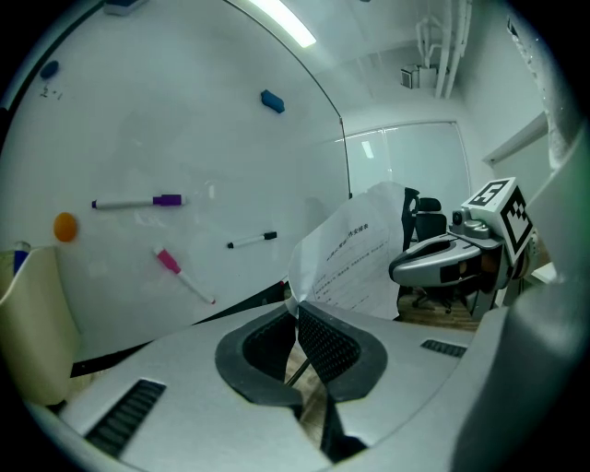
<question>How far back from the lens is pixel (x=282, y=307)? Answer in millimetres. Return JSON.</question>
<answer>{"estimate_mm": 91}</answer>
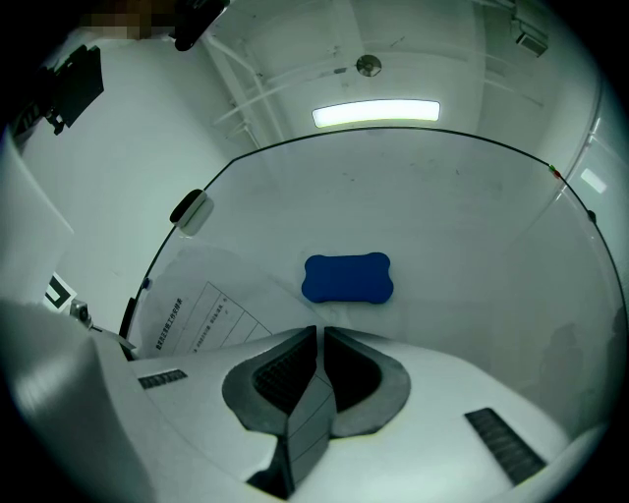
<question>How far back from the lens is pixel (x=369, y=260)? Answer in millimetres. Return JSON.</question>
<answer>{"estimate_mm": 117}</answer>
